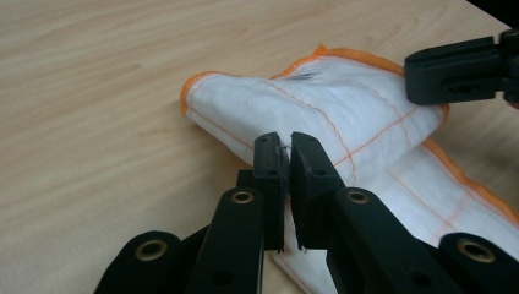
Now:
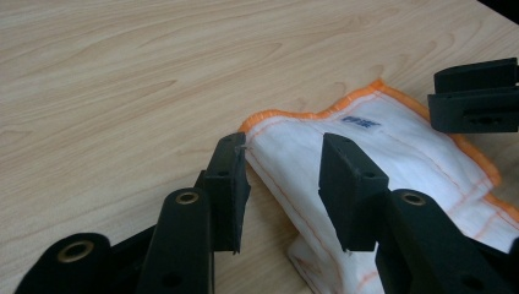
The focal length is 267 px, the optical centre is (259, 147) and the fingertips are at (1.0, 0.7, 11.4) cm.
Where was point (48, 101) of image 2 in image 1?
[6, 85]
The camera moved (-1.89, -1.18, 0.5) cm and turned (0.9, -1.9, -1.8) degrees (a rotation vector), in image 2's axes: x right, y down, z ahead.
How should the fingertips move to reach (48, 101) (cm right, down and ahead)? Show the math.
Same point in image 1: (6, 85)
Lens distortion: small
Corrected for the turn = (6, 85) rotated by (-0.9, 1.9, 1.8) degrees = (25, 84)
Parallax in x = 25 − 48 = -23 px
Pixels from centre = 25 − 259 = -234 px
Depth = (focal length × move right − pixels from centre × move ahead) ÷ parallax = (267 × (-1.89) − (-234) × 0.5) ÷ (-23) = (-504.63 − (-117)) ÷ (-23) = -387.63 ÷ (-23) = 16.9 cm
Right of the camera ≈ -13.6 cm
Down from the camera ≈ -3.0 cm
Offset = (right, down, depth) − fingertips = (-13.6, -3.0, 16.9) − (1.0, 0.7, 11.4) = (-14.6, -3.7, 5.5) cm
Between the fingers? no
